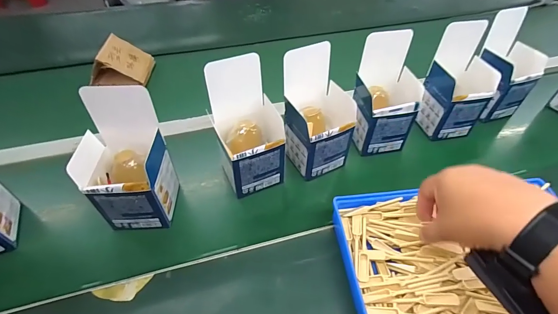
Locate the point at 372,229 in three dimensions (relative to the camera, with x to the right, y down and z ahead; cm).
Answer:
(12.7, 9.8, 40.7)

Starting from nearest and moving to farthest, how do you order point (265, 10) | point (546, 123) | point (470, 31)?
point (470, 31) → point (546, 123) → point (265, 10)

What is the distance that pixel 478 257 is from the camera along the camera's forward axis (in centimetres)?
27.8

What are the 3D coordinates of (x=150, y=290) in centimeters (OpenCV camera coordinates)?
(-15.9, 16.5, 37.3)

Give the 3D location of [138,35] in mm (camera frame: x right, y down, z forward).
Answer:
(-385, -333, 823)

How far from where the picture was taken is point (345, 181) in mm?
535

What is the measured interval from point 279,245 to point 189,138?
0.714ft

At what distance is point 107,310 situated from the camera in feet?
1.17

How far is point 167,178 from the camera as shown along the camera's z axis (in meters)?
0.42

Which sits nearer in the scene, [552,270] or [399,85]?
[552,270]

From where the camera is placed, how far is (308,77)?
17.89 inches

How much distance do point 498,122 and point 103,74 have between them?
32.72 inches

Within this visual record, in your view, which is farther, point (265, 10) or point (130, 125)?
point (265, 10)

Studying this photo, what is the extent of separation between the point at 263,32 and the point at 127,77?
418mm

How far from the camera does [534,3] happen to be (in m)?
0.97

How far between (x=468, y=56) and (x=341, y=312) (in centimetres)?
48.9

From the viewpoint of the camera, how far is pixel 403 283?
0.35m

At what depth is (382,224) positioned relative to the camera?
41.1cm

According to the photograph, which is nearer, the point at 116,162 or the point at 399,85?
the point at 116,162

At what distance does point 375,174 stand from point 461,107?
0.587 feet

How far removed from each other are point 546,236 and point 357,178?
32.1 cm

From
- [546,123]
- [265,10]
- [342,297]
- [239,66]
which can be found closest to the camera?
[342,297]

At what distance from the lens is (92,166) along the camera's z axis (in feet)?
1.27
